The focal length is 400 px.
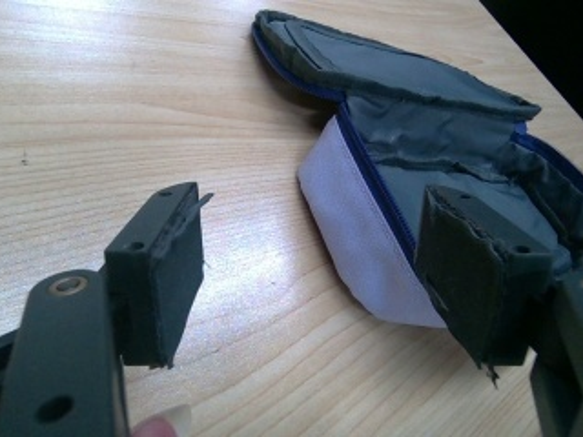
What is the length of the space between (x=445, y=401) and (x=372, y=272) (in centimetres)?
7.3

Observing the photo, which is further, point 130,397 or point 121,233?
point 130,397

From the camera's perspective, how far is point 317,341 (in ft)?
0.553

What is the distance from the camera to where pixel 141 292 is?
0.246 feet

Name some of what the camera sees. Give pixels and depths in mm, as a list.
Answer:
- open pouch (449, 153): 276 mm

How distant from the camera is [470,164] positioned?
289 millimetres

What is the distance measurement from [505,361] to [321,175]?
0.129 meters

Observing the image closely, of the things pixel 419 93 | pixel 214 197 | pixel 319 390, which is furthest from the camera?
pixel 419 93

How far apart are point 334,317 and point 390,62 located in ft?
0.614

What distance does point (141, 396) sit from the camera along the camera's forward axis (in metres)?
0.127

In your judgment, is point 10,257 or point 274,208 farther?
point 274,208

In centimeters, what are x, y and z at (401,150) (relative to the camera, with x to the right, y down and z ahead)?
(7.1, -4.4, 25.4)

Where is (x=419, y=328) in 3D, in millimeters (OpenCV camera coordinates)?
(64, 55, 199)

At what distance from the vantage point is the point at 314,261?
0.189 meters

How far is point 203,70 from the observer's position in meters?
0.223

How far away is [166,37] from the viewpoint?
0.223 metres

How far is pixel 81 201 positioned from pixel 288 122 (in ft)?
0.414

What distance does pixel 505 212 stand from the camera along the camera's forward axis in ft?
0.922
